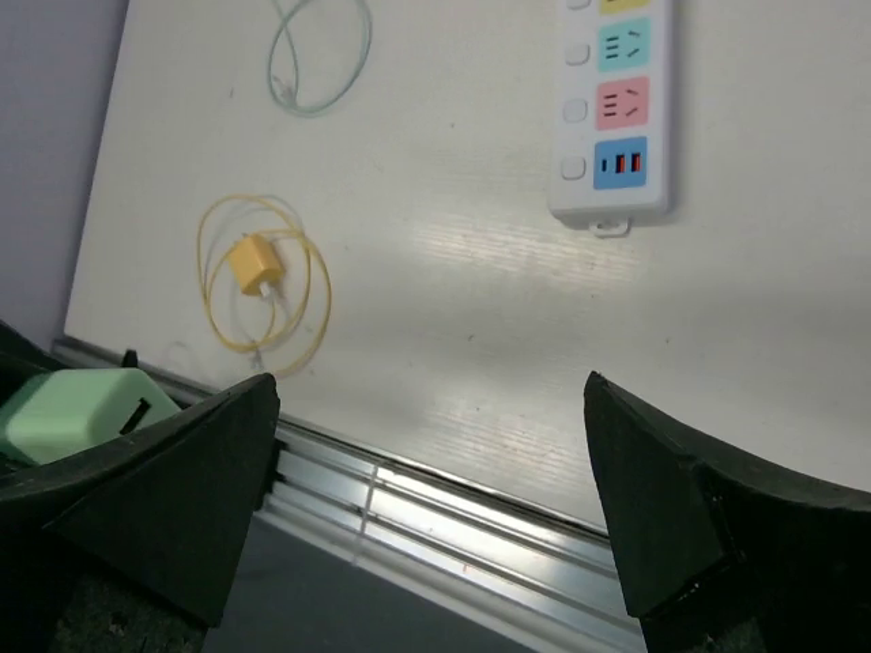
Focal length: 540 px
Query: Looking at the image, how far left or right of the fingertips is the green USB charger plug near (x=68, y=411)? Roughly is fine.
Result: Left 10 cm.
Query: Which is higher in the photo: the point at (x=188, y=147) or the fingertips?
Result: The point at (x=188, y=147).
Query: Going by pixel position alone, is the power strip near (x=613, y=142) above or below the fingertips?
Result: Above.
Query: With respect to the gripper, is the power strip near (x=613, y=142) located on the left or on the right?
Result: Right.
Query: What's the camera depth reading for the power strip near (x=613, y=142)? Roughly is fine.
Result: About 36 cm.
